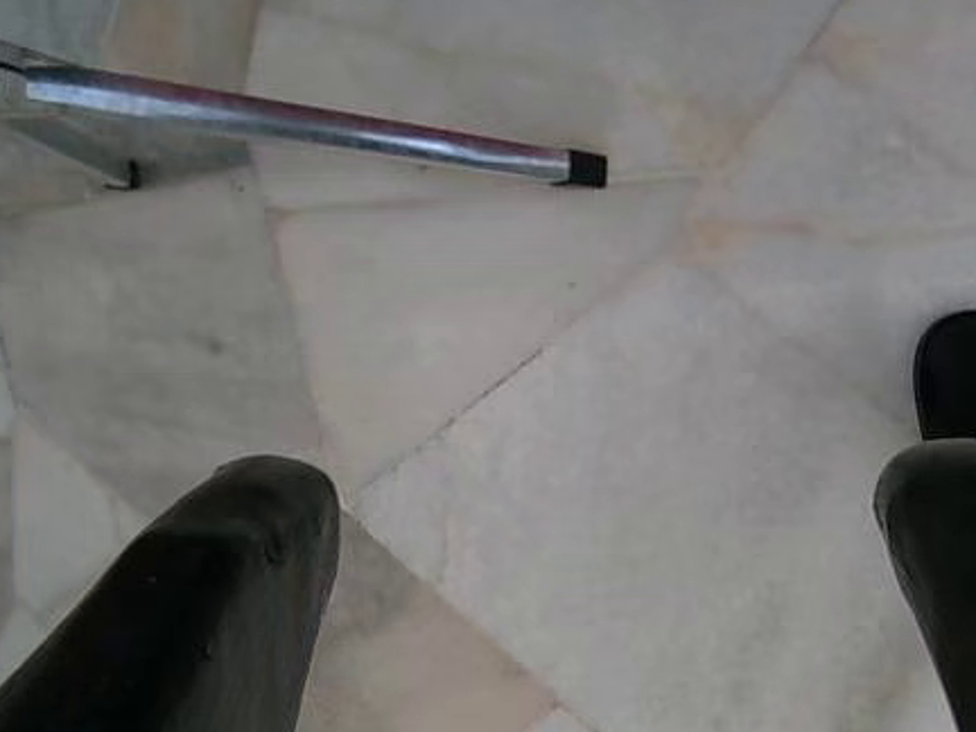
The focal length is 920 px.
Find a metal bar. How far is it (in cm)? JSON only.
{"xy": [89, 89], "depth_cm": 42.8}
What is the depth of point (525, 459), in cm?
68.1
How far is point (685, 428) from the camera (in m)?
0.646
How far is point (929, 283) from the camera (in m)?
0.597
